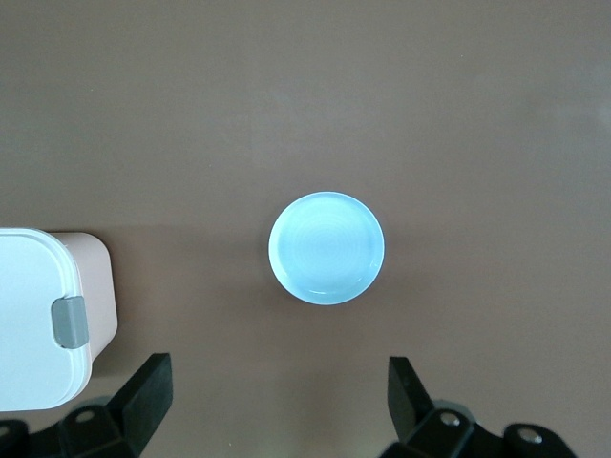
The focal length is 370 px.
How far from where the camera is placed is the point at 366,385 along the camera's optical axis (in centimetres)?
64.7

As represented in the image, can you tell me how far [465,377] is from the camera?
648 mm

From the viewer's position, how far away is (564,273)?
0.624 meters

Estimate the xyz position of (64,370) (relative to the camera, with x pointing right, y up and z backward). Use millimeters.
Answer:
(-312, -180, -469)

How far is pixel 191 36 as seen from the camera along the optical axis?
0.561 metres

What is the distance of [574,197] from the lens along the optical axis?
0.606 m

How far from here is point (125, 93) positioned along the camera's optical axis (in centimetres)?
57.1

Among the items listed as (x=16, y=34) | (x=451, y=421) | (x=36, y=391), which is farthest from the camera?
(x=16, y=34)

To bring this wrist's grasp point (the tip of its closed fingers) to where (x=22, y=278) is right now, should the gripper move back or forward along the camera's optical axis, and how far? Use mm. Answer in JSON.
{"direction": "forward", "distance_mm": 283}

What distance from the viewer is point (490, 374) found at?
0.648 m

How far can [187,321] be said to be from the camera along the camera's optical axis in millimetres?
625

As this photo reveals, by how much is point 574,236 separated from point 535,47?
31.3cm

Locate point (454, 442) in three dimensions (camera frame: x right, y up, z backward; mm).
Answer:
(38, -55, -95)

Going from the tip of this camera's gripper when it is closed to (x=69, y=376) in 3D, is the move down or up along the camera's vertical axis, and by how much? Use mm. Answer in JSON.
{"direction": "down", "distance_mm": 129}

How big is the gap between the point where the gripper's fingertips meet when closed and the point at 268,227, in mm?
449

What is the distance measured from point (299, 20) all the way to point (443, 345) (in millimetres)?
583

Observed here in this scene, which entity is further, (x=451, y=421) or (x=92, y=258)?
(x=92, y=258)

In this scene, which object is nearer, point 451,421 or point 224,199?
point 451,421

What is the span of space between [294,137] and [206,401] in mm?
478

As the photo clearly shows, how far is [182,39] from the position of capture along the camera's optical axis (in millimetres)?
561

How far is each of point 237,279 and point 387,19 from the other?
0.473m

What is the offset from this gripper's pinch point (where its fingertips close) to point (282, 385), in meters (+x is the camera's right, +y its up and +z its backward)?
(-0.034, -0.211, -0.480)

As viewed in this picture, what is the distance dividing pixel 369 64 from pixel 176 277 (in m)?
0.463

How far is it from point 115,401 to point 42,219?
1.988ft

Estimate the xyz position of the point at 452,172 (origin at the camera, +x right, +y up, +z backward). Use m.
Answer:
(0.235, 0.094, -0.597)

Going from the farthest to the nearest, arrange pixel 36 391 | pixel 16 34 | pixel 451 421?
pixel 16 34 → pixel 36 391 → pixel 451 421

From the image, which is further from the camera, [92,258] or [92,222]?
[92,222]
